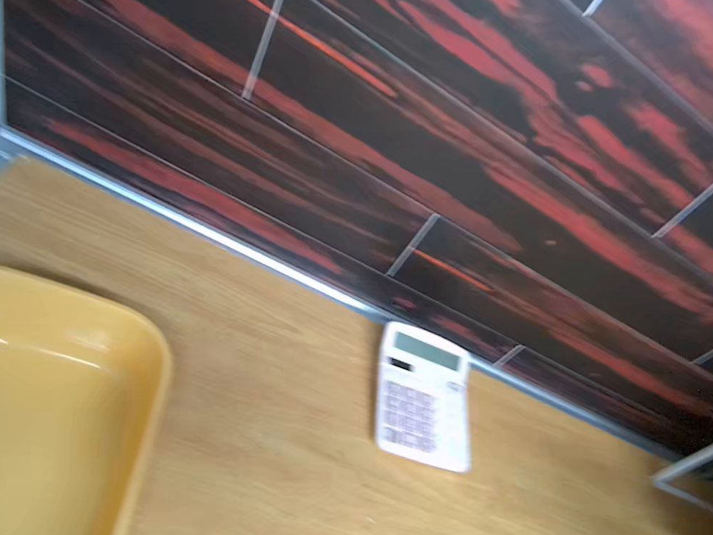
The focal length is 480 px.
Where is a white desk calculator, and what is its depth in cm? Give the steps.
Location: (422, 364)
Edges: (423, 330), (423, 462)
Size in pixels = 462 - 330 = 132 px
Actual size: about 15.4 cm
Depth = focal length * actual size / size in pixels = 480 * 15.4 / 132 = 56.0 cm
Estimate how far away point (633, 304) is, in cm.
64.4
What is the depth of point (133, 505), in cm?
32.3
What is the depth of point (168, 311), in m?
0.47
